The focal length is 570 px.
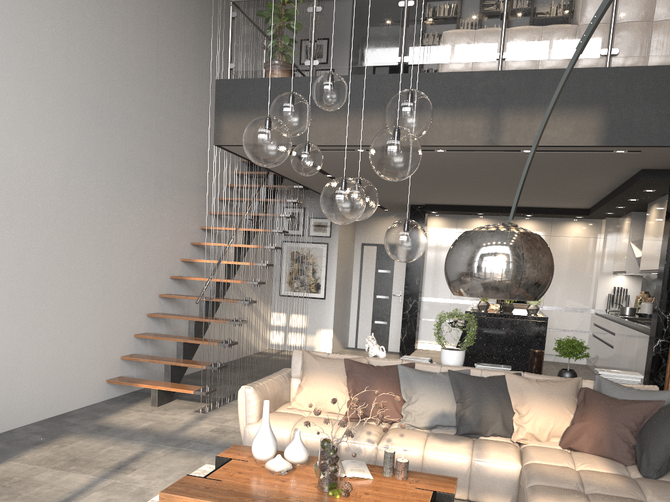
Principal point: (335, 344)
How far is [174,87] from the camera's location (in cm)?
682

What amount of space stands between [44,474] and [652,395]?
430 cm

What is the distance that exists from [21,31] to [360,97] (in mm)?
2832

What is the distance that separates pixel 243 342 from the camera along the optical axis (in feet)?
30.8

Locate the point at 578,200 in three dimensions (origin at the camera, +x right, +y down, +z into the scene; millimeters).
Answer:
(3309, -1946, 7776)

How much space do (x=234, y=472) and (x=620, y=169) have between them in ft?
15.2

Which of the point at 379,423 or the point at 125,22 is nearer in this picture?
the point at 379,423

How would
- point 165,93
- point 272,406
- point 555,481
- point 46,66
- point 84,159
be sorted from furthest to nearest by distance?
point 165,93, point 84,159, point 46,66, point 272,406, point 555,481

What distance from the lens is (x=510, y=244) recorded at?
1590 mm

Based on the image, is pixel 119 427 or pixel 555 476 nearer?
pixel 555 476

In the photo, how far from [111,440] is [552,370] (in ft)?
20.6

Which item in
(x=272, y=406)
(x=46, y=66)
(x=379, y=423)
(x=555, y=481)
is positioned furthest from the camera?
(x=46, y=66)

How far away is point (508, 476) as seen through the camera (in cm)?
379

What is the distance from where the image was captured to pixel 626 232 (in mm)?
7992

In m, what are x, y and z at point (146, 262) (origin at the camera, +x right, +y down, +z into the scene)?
(-2.18, -0.94, 6.61)

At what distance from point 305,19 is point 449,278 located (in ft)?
14.7

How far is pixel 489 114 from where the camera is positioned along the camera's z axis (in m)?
4.78

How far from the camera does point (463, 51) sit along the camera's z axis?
486 cm

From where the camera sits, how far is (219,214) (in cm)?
786

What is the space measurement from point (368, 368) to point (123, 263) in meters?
3.22

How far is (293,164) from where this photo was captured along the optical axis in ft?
10.7

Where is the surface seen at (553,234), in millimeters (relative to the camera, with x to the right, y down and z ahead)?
(3490, -1742, 9132)

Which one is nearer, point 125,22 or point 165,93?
point 125,22
